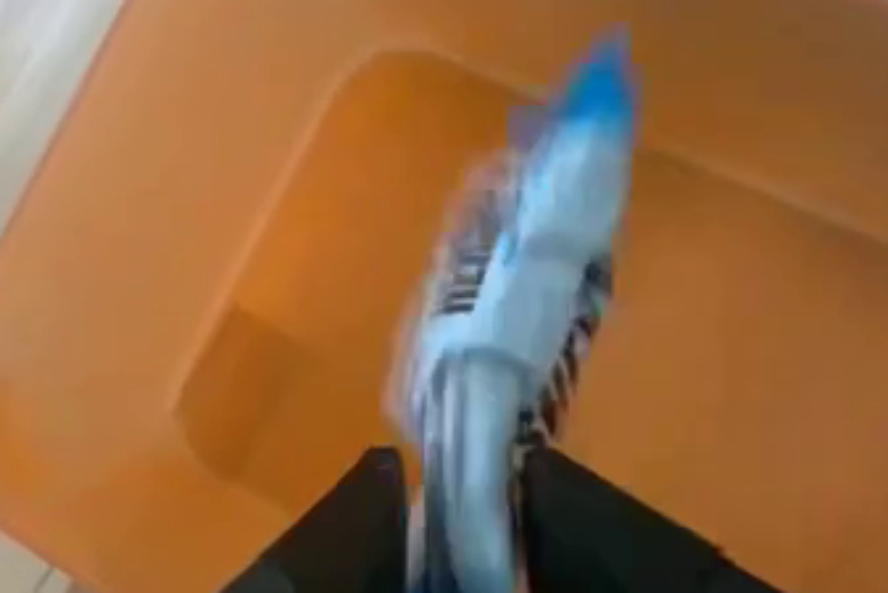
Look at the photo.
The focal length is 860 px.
- Give the straight-line distance between the blue-and-white candy at (512, 304) and the tool tip.
- The straight-line distance between the gripper tips and the blue-and-white candy at (512, 304) is 2.5 centimetres.
- Is the gripper pointing at the orange tray at (119, 328) tightly enough, meaning within 3 centimetres?
- No.
- Going 5 centimetres along the direction the fingers point: short of the orange tray at (119, 328) still?
- Yes.
